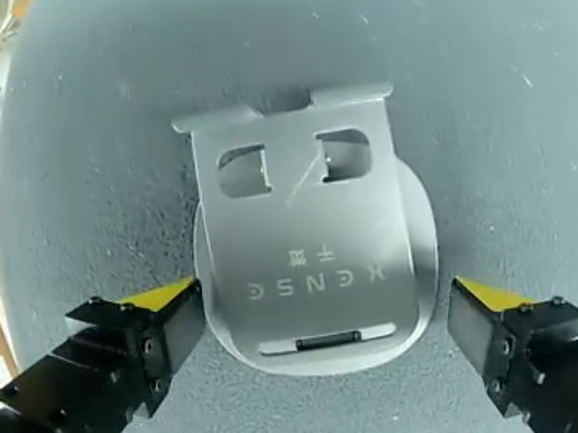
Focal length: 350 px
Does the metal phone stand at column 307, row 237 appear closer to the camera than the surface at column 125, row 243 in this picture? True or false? True.
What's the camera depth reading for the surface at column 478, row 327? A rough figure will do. Approx. 80 mm.
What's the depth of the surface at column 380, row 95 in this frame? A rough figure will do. Approx. 93 mm.
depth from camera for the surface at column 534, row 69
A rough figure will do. Approx. 107 mm.
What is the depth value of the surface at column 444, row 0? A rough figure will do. Approx. 109 mm.
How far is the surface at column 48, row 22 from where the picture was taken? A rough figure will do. Approx. 125 mm.
